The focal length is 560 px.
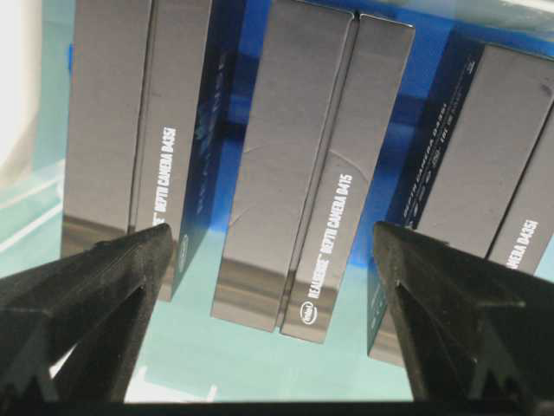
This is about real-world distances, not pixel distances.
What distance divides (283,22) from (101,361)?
142 mm

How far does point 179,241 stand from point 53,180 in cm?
11.6

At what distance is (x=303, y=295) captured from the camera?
25.1 centimetres

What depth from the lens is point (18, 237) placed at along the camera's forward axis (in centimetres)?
30.1

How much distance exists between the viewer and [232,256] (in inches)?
9.84

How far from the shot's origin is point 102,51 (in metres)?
0.224

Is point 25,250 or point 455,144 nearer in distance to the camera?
point 455,144

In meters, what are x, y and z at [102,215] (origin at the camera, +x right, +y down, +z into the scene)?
(-0.076, 0.000, 0.250)

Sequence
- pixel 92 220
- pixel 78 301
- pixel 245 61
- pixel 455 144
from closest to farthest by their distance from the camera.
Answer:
pixel 78 301 → pixel 455 144 → pixel 92 220 → pixel 245 61

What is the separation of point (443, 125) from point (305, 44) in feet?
0.224

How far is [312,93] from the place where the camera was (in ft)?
0.715

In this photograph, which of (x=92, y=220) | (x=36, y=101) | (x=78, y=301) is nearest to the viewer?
(x=78, y=301)

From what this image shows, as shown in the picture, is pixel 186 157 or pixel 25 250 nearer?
pixel 186 157

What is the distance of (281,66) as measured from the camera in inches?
8.50

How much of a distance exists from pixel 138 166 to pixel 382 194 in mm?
145

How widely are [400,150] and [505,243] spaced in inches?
3.93

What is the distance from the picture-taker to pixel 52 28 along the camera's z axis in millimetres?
277

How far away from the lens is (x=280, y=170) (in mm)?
231

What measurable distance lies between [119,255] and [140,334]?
0.088 feet

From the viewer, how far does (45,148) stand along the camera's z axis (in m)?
0.310

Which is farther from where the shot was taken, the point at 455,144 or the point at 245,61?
the point at 245,61

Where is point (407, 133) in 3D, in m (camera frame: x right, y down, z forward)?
(0.073, -0.045, 0.309)

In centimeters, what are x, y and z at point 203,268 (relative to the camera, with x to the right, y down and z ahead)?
(-4.5, 3.4, 36.1)
